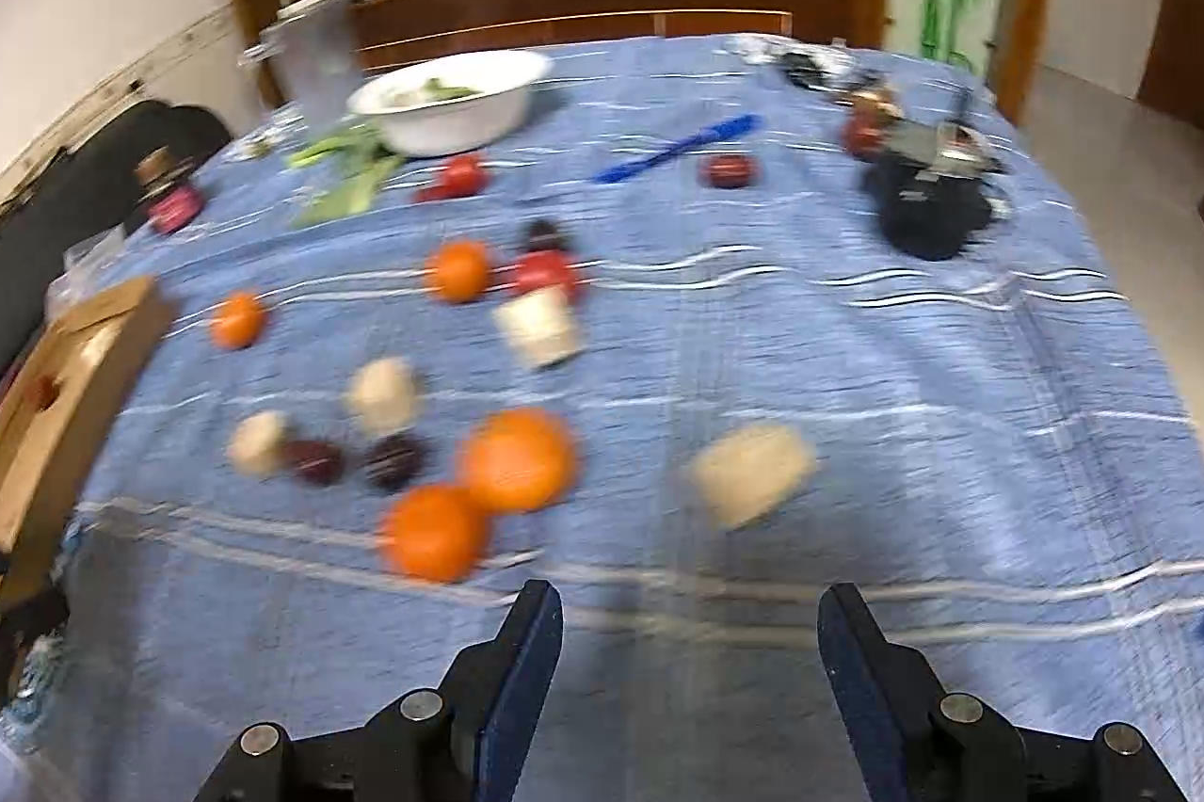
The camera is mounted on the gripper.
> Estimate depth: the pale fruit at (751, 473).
Around 0.171 metres
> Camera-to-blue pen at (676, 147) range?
Around 0.335 metres
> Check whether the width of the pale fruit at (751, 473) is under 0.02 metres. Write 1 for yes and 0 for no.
0
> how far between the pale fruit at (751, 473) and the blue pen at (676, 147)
Around 0.258 metres
